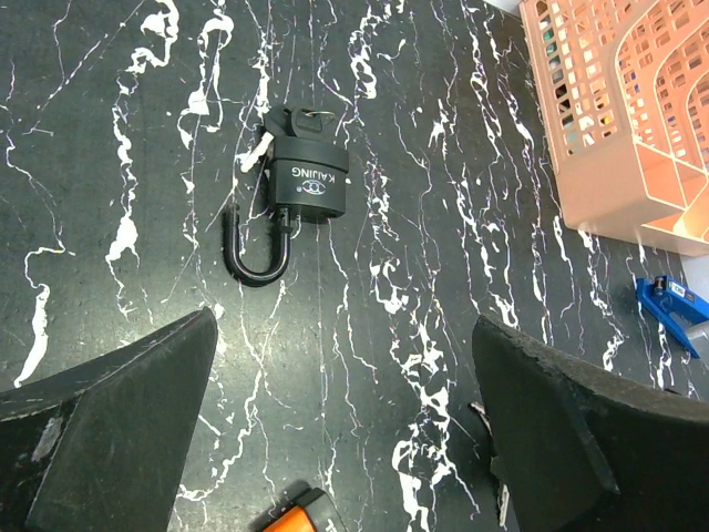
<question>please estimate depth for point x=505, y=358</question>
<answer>around 11.7 centimeters</answer>
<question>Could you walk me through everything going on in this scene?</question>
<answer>An open black padlock with keys in it lies on a dark surface streaked with white, marble-like veins. A peach-coloured plastic basket stands at the upper right with a small blue object near it, and part of an orange and dark grey item shows at the bottom edge. Two dark gripper fingers reach in from the lower left and right.</answer>
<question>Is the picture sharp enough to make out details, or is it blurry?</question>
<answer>Fairly sharp and clear</answer>
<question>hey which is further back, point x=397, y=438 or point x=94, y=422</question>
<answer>point x=397, y=438</answer>
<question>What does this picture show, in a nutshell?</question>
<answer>It shows a robot gripper's view of a dark marbled surface holding an unlocked padlock, a plastic basket and a few other small items.</answer>
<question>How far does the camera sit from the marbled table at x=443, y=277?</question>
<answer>around 37.0 centimeters</answer>
